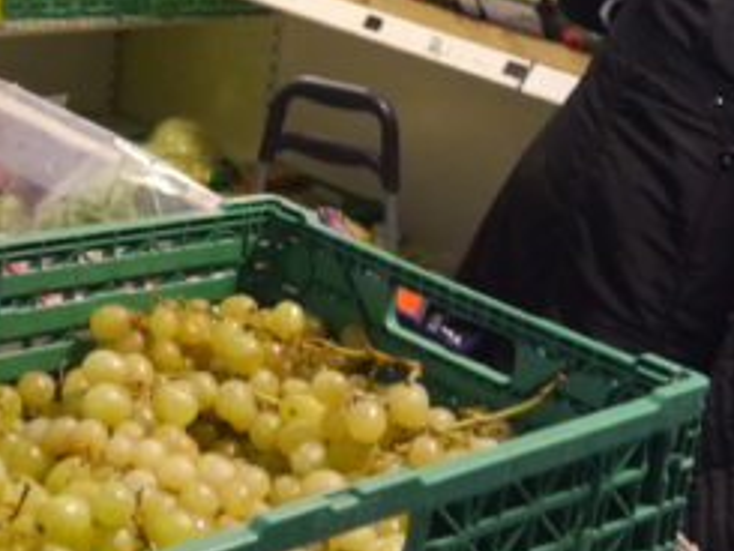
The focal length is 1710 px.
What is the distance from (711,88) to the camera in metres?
2.06

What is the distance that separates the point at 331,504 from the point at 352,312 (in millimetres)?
472

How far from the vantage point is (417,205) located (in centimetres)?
372

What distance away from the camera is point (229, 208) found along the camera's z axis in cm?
147

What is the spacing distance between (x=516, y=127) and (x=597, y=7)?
3.78 ft

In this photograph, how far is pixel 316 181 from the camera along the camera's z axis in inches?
141

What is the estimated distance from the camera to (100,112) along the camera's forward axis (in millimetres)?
4559

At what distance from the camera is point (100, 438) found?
1.11 metres

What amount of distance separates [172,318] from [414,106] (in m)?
2.45

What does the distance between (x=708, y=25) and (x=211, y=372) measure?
3.28 ft

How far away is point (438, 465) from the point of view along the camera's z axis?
0.99m

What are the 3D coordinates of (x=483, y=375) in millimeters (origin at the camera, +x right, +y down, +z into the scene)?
(87, 75, 1285)

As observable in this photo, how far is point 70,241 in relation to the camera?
1.33 meters

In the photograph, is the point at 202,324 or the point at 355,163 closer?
the point at 202,324

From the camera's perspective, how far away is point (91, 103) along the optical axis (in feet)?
14.9

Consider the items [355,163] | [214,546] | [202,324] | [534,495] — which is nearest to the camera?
[214,546]

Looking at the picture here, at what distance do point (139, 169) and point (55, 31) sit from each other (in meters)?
2.34

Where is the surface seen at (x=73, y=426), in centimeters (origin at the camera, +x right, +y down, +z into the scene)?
(-19, 10, 111)

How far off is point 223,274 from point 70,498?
1.69 feet

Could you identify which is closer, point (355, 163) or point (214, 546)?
point (214, 546)

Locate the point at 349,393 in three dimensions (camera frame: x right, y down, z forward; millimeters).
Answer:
(-13, 82, 1198)

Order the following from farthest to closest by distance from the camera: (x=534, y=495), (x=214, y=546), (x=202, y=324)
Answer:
(x=202, y=324) > (x=534, y=495) > (x=214, y=546)

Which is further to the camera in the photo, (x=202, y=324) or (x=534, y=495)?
(x=202, y=324)
